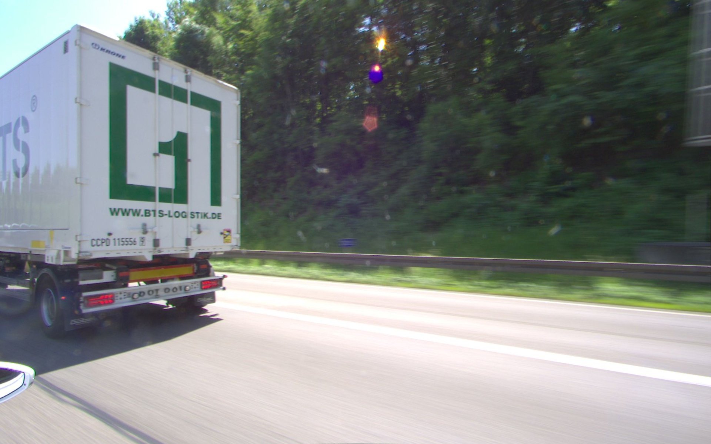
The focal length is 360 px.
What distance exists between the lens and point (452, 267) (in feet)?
31.1

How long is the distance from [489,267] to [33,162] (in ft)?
29.8

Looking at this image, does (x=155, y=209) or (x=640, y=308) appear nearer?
(x=155, y=209)

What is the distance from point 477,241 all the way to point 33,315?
11.7 m

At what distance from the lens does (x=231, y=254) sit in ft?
19.6

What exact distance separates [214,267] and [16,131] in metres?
3.72

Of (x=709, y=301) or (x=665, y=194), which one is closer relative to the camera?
(x=709, y=301)

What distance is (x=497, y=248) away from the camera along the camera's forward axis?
11.9 metres

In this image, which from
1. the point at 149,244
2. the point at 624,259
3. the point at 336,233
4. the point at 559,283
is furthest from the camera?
the point at 336,233

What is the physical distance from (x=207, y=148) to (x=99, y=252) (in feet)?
6.68

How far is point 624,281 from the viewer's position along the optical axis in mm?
8620

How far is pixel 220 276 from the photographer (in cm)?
592

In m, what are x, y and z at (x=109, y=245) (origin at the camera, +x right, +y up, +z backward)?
(-2.93, -0.19, -4.32)

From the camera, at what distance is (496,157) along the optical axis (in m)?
16.5

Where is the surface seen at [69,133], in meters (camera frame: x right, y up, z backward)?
(-3.72, 1.19, -4.72)

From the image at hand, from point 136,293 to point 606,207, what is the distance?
13.2 m

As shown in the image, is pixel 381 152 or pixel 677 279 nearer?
pixel 677 279

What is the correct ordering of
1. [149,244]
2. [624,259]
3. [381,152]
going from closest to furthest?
[149,244] < [624,259] < [381,152]

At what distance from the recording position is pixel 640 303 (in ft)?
23.5

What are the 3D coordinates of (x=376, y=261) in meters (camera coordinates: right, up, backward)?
(0.60, -0.92, -10.75)

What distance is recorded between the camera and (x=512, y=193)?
15.1m

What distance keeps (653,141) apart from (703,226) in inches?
268

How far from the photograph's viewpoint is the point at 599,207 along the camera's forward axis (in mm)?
11629
